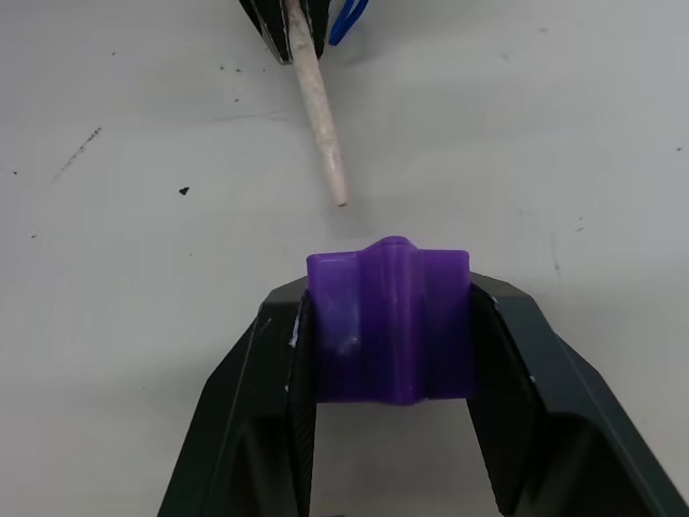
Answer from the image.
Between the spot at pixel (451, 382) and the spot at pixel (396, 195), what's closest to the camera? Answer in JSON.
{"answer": "spot at pixel (451, 382)"}
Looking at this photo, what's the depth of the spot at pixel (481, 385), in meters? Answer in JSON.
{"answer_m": 0.075}
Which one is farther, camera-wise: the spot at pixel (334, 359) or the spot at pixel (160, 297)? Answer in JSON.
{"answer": "spot at pixel (160, 297)"}
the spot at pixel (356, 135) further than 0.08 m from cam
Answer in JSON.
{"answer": true}
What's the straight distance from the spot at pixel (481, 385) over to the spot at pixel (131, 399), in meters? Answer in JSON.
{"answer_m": 0.077}
